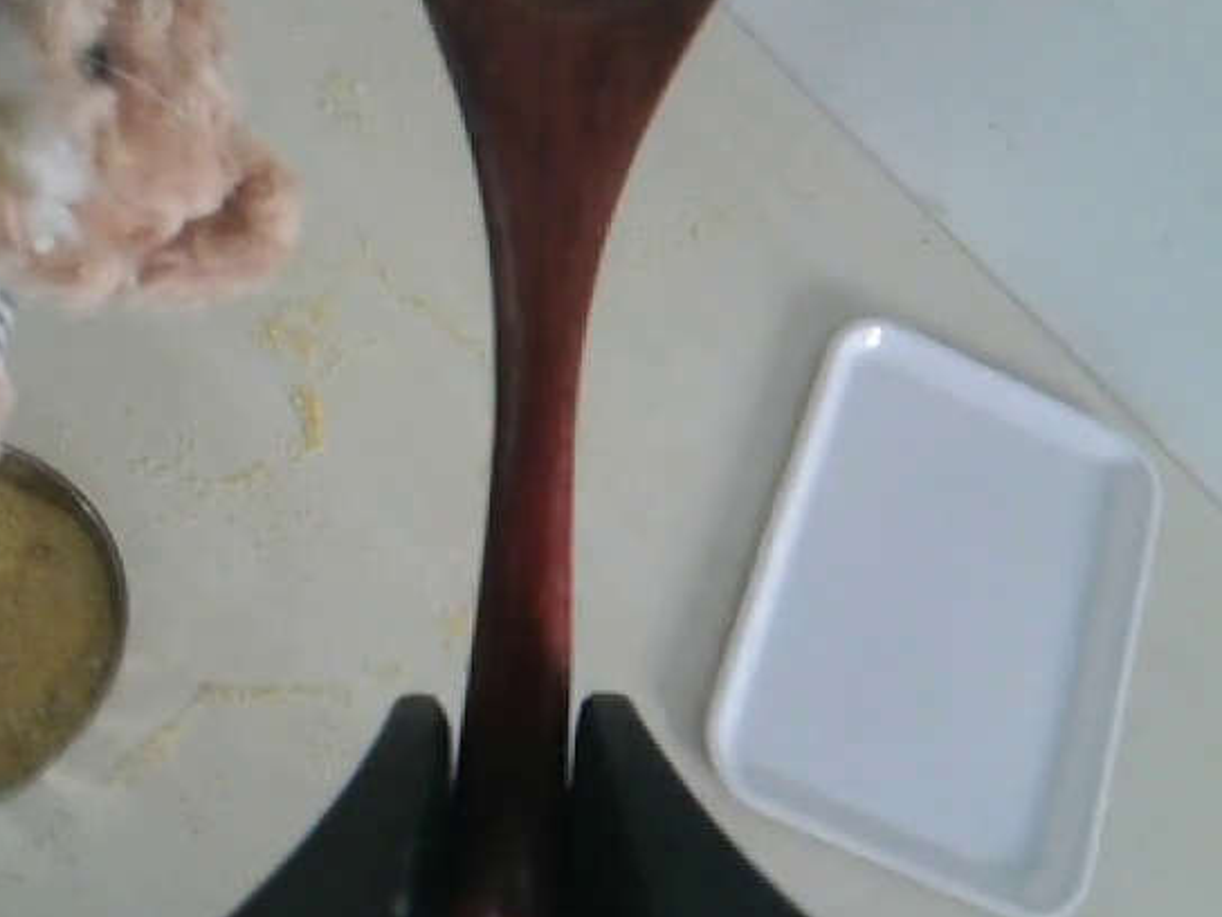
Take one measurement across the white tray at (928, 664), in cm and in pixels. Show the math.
Physical size ≈ 19.5 cm
Edge pixels: (762, 557), (1126, 681)
Size in the image = √((1126 − 762)² + (681 − 557)²) = 385 px
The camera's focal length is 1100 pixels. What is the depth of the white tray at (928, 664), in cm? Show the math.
Distance from the camera = focal length × physical size / size in the image = 1100 × 19.5 / 385 = 55.7 cm
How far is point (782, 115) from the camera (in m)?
0.609
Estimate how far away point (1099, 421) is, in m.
0.597
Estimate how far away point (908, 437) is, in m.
0.567
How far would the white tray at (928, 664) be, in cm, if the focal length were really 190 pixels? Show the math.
Distance from the camera = focal length × physical size / size in the image = 190 × 19.5 / 385 = 9.6 cm
